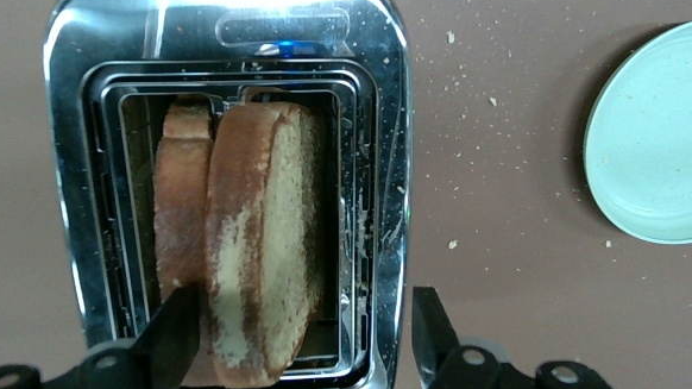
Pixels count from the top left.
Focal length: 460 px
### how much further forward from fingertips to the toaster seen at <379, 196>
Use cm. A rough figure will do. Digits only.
4

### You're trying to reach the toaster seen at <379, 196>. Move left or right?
right

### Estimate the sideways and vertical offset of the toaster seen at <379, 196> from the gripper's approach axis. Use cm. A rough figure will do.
3 to the right; 3 up

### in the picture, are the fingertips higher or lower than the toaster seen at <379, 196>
lower

